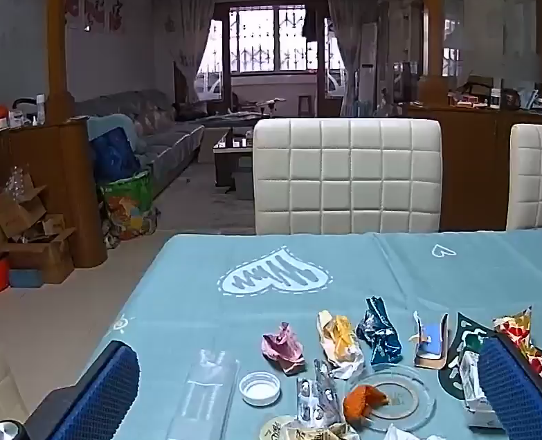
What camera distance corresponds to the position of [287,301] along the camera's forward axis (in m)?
0.560

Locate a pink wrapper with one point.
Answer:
[283, 349]

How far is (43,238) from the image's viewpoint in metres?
2.126

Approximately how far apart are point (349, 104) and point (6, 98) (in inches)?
149.79

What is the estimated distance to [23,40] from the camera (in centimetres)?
226.3

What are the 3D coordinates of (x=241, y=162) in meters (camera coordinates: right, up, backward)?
(-0.242, 0.458, -3.404)

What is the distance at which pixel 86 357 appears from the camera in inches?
62.38

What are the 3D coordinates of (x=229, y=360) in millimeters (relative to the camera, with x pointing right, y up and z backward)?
(-45, -146, -427)

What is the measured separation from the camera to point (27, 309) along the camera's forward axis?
1909mm

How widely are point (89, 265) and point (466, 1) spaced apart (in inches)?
112.36

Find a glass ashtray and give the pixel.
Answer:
[394,398]

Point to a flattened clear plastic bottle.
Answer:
(199, 419)

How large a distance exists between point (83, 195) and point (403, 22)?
3.941m

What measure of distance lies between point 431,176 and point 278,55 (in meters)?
4.360

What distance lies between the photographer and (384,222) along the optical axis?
864 mm

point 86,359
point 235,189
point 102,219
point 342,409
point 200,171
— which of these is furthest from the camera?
point 200,171

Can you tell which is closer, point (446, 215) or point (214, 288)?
point (214, 288)

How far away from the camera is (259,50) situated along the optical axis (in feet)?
15.624

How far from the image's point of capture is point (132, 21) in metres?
4.697

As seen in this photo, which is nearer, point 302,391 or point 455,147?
point 302,391
